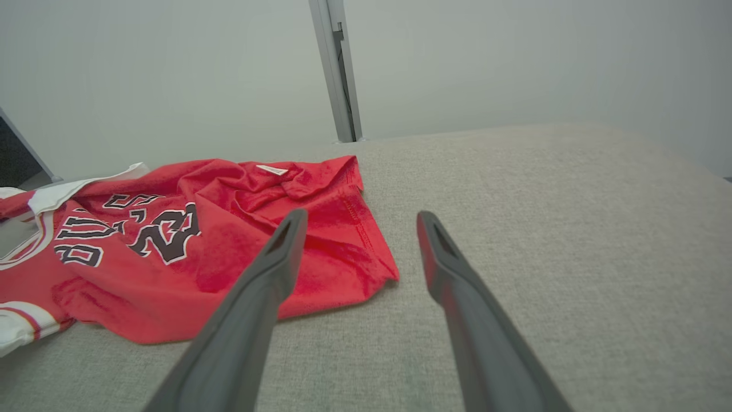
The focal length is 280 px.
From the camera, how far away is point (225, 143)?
744 mm

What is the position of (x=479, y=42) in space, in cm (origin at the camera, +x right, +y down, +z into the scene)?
(23.5, -32.5, 55.7)

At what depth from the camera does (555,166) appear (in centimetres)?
28.0

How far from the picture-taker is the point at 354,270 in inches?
7.68

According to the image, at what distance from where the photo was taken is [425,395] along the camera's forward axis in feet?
0.45

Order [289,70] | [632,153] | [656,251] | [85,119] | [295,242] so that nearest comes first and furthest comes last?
1. [295,242]
2. [656,251]
3. [632,153]
4. [289,70]
5. [85,119]

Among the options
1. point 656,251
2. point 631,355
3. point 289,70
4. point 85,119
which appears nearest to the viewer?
point 631,355

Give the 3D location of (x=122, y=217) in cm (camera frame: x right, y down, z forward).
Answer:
(-26.2, 1.6, 29.4)

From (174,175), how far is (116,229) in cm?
7.7

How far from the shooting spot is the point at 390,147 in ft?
1.23

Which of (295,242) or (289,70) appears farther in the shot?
(289,70)

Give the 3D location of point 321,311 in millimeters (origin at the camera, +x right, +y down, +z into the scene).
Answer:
(-28, 70, 180)

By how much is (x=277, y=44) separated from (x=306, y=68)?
0.08 meters

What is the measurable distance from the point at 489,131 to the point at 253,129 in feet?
1.87

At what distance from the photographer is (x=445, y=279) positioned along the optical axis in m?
0.08

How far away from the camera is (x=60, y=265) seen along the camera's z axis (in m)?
0.23

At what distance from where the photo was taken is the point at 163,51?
0.62 metres

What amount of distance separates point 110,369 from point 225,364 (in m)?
0.19

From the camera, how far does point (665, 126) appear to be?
609 mm

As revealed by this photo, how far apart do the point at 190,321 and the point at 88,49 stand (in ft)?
2.73

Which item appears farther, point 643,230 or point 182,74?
point 182,74

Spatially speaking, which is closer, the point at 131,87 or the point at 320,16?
the point at 320,16

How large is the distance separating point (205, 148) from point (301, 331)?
74.4 cm
